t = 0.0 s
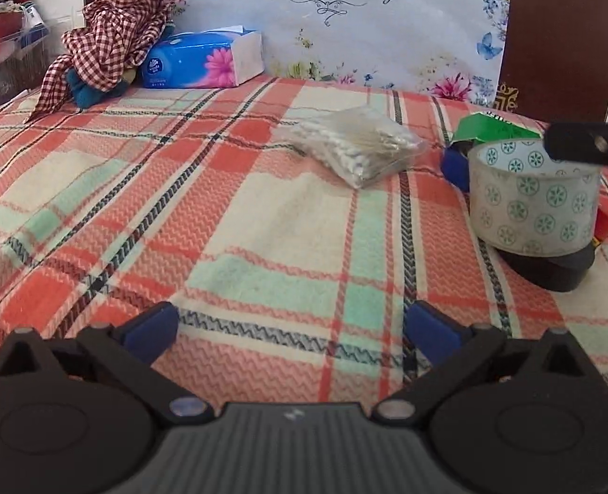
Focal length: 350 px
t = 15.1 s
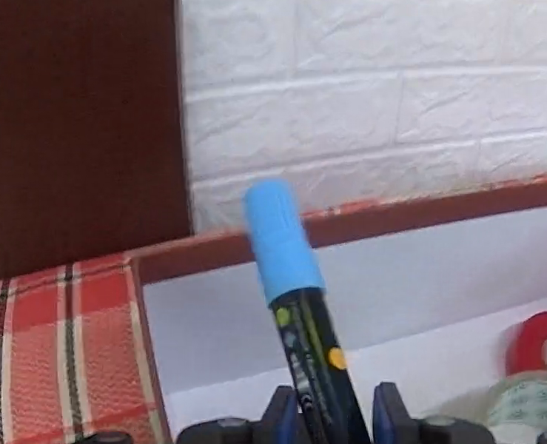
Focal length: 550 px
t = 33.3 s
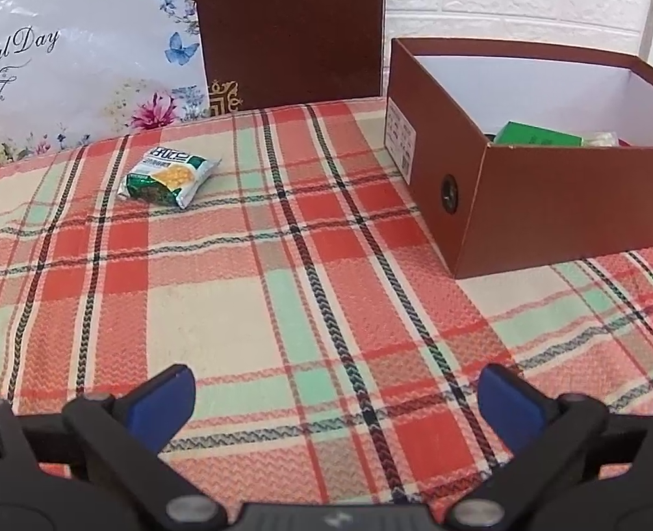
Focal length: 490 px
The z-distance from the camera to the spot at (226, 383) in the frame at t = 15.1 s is 303mm.
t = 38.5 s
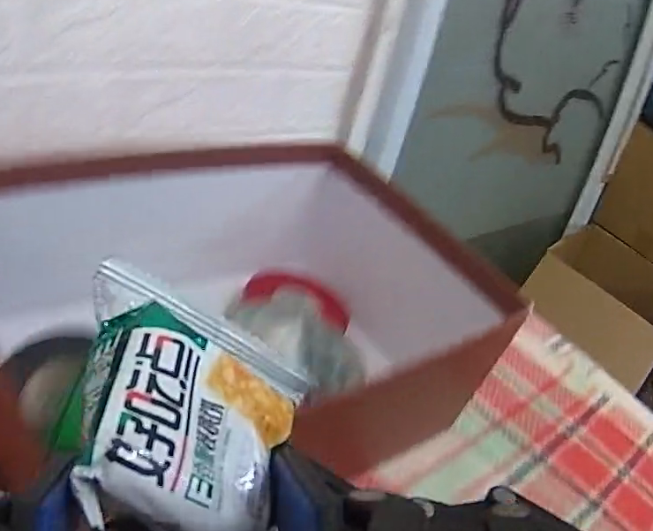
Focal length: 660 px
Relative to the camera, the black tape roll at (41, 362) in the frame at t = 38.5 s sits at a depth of 302mm.
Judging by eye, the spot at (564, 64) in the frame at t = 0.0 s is 346mm from the camera.
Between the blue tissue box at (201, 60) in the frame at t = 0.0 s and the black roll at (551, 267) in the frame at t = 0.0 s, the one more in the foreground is the black roll.
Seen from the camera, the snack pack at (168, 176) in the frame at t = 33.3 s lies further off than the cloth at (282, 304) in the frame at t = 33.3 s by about 74mm.
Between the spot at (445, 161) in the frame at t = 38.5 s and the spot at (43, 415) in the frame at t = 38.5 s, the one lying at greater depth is the spot at (445, 161) in the frame at t = 38.5 s.
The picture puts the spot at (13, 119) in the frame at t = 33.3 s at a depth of 464mm.
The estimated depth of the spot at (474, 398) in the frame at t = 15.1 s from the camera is 293mm.
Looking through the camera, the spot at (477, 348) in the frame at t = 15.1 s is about 324mm away.
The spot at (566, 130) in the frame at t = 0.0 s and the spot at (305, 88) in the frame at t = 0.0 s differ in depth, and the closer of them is the spot at (566, 130) in the frame at t = 0.0 s.
